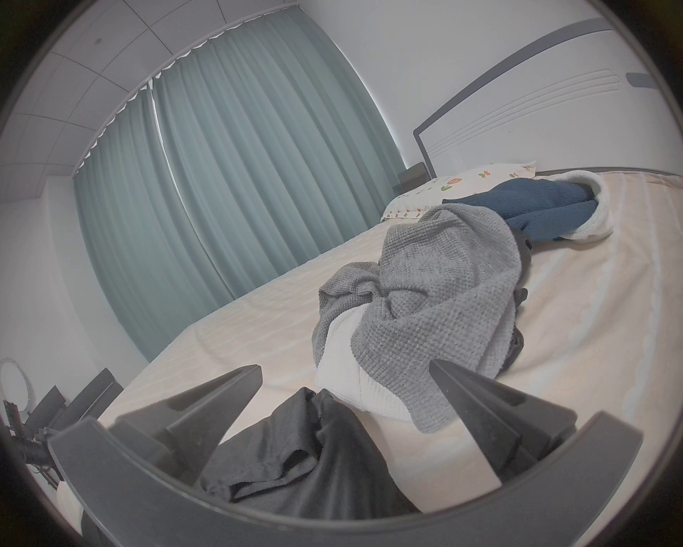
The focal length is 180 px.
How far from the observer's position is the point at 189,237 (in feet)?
3.92

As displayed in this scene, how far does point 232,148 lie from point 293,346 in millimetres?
1519

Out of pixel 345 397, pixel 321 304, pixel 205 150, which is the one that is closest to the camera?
pixel 345 397

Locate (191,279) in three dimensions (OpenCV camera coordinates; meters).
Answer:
(-1.237, 0.051, 1.277)

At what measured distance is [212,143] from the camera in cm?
104.8

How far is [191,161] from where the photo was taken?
1.05 metres

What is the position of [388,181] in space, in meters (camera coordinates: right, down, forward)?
(0.386, -0.741, 1.376)

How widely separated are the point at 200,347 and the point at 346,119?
165.7 centimetres

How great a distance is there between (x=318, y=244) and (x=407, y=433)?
132.6cm

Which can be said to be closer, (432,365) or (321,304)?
(432,365)

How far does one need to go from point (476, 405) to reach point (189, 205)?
174.3 centimetres

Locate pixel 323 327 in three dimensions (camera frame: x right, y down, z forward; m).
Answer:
(-0.020, 0.063, 0.209)

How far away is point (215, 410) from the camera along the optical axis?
0.161 ft

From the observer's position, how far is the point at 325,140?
1201mm

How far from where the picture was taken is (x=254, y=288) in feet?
4.50

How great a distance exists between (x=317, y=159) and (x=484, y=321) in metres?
1.44

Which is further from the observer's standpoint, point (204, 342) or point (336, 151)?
point (336, 151)

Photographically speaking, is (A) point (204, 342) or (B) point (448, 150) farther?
(B) point (448, 150)

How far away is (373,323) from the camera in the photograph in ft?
0.36

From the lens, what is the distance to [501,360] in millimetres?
86

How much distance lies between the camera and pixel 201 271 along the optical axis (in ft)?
4.19

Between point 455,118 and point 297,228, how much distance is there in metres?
1.18

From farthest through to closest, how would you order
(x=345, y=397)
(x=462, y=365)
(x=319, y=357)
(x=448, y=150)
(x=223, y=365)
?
(x=448, y=150) > (x=223, y=365) > (x=319, y=357) > (x=345, y=397) > (x=462, y=365)
